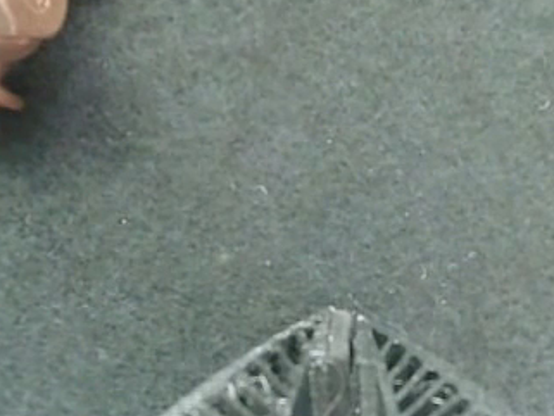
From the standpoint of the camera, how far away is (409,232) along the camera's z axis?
14.1 centimetres

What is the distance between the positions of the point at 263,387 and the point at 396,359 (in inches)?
0.90

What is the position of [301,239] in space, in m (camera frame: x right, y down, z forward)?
(0.004, 0.006, 0.146)

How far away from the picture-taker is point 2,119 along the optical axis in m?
0.163

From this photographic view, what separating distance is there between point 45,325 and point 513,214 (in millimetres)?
91

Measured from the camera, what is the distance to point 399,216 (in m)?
0.141

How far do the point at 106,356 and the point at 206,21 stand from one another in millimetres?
67

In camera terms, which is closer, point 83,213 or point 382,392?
point 382,392

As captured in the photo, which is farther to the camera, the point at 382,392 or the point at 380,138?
the point at 380,138

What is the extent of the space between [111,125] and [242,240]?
3.5 centimetres

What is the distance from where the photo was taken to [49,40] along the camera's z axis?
0.533ft

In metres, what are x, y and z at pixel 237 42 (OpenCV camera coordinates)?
(-0.007, -0.032, 0.153)

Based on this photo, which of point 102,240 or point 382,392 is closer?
point 382,392

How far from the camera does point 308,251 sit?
0.145 m

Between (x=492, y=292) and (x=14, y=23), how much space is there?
95 millimetres

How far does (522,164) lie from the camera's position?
0.449 feet

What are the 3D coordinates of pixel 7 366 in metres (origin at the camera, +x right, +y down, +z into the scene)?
(-0.051, 0.030, 0.157)

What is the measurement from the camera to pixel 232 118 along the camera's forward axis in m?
0.151

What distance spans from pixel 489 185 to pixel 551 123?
0.016 metres

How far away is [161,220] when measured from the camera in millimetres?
153

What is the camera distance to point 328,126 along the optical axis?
14.7 cm
